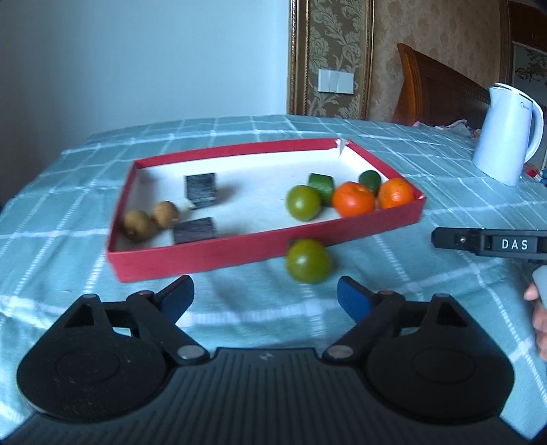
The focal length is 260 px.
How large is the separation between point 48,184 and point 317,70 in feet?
2.844

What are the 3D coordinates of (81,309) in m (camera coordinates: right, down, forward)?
(-0.069, 0.035, 0.073)

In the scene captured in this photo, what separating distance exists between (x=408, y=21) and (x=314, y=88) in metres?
0.751

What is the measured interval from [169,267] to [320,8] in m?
0.944

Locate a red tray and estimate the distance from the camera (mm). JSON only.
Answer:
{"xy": [239, 253], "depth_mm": 185}

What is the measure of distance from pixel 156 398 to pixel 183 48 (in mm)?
876

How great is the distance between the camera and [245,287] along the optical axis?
0.180 m

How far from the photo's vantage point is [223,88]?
0.780 meters

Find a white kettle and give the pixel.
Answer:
(506, 134)

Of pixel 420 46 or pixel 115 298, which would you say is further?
pixel 420 46

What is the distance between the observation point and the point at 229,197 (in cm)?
27.7

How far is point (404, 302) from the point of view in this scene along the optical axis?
0.084m

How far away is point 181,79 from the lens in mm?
708

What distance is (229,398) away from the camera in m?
0.044

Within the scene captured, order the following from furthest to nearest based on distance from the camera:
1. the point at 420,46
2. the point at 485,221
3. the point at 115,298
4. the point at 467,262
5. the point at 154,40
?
the point at 420,46, the point at 154,40, the point at 485,221, the point at 467,262, the point at 115,298

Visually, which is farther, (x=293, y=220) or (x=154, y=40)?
(x=154, y=40)

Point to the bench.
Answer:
[427, 192]

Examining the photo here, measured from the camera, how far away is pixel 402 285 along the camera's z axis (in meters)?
0.178

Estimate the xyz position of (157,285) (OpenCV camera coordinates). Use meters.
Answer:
(-0.082, 0.051, 0.175)

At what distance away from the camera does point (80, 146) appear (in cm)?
47.0
